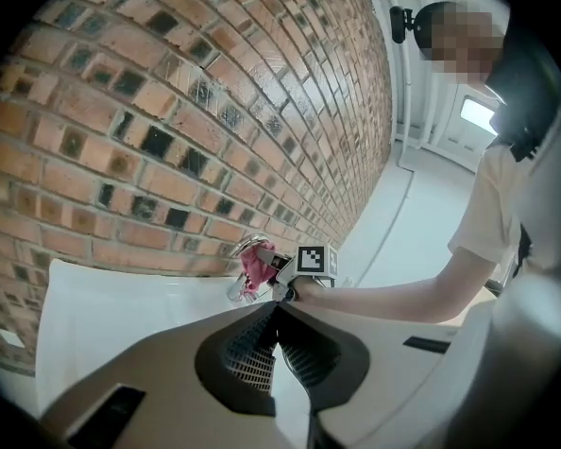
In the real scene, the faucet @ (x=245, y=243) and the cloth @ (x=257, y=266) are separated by 6.5cm, point to point.
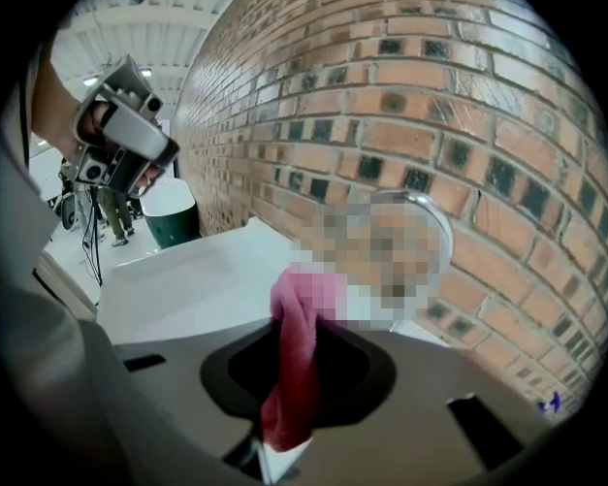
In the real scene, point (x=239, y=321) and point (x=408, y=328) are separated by 33.9cm, point to point.
